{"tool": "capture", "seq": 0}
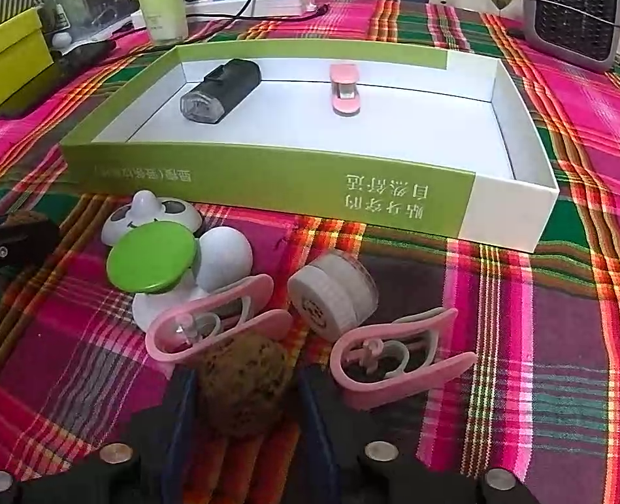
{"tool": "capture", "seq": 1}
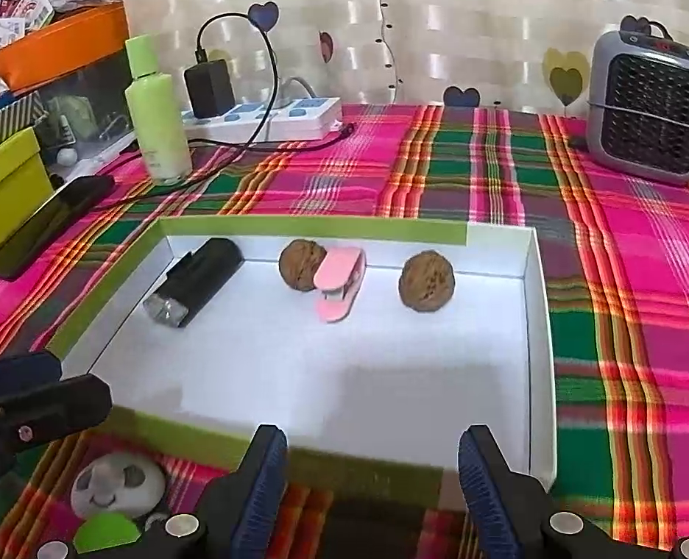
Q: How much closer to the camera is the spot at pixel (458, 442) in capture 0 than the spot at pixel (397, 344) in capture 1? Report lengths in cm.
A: 11.1
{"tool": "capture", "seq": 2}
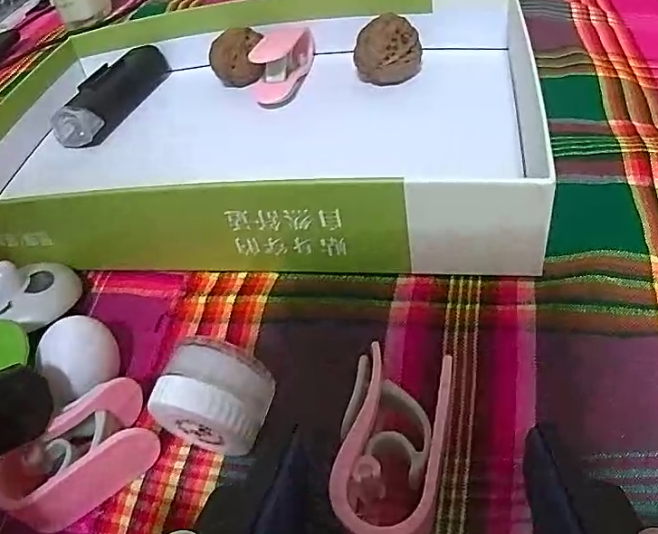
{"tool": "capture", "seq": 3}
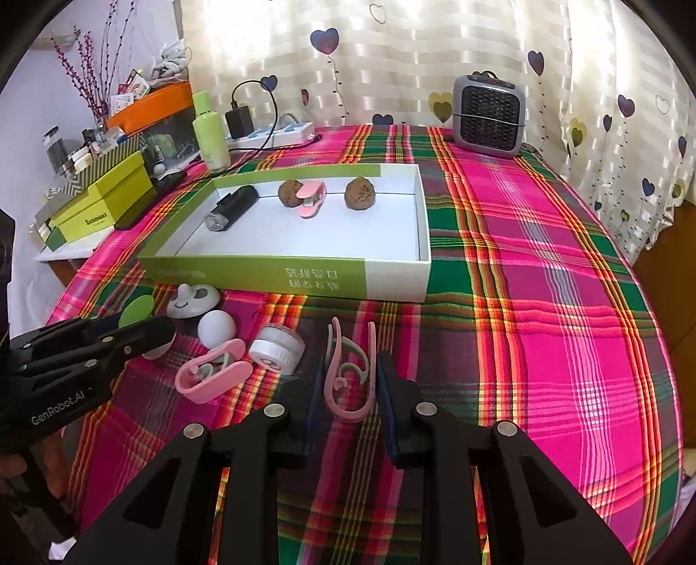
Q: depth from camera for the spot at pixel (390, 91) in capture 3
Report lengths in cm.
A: 44.7
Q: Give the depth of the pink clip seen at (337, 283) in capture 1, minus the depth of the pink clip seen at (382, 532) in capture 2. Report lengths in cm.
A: 12.3
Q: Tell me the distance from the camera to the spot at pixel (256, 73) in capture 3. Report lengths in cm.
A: 45.7
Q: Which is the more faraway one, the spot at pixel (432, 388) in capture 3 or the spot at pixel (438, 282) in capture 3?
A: spot at pixel (438, 282) in capture 3
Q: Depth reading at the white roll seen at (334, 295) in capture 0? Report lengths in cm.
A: 12.4
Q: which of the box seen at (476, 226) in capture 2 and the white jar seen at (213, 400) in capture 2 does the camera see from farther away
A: box
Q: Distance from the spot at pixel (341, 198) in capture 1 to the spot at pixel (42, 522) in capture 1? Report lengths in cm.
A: 29.4
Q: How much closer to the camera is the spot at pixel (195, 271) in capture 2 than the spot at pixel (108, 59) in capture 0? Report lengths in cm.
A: 21.5
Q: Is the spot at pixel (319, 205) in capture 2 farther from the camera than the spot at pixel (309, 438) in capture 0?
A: Yes.
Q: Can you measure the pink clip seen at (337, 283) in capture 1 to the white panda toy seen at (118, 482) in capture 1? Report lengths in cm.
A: 13.9
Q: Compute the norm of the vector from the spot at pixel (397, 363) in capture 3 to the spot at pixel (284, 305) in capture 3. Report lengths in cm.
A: 8.5
